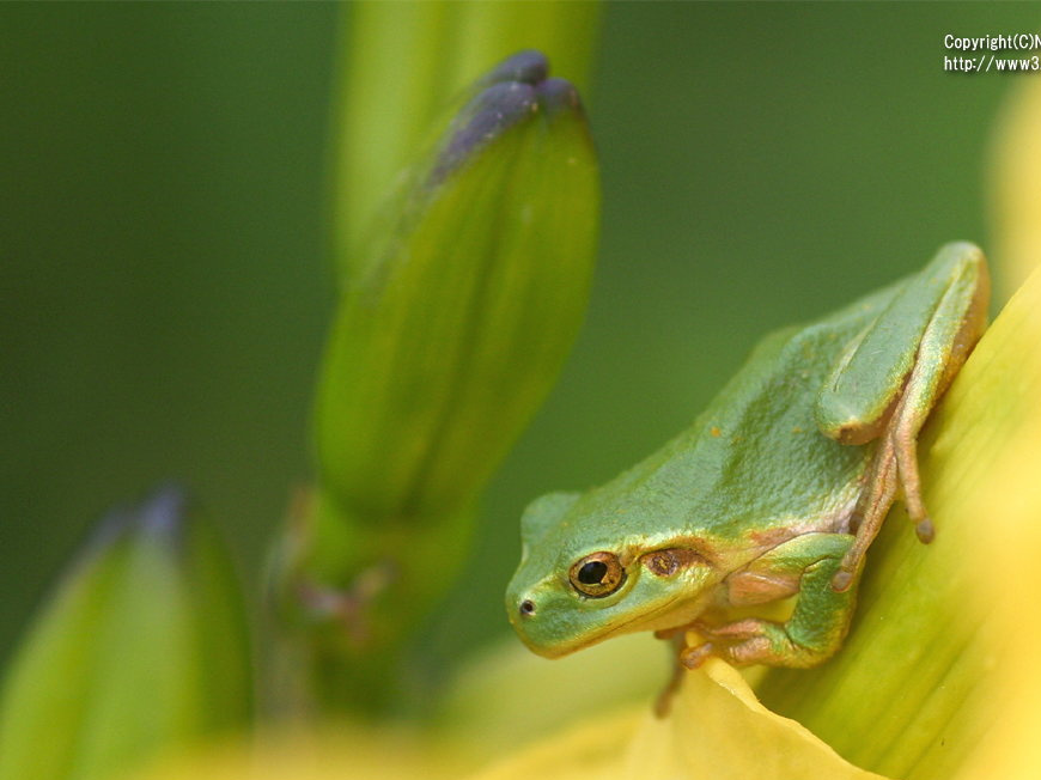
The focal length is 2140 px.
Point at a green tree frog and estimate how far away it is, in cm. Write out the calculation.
Pixel: (760, 489)
Endpoints: (543, 654), (987, 302)
Size in the image = √((987 - 543)² + (654 - 302)²) = 567 px
Real size ≈ 3.2 cm
Depth = focal length · real size / size in the image = 2140 · 3.2 / 567 = 12.1 cm
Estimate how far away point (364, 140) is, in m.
0.120
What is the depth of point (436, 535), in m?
0.123
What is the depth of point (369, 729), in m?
0.126
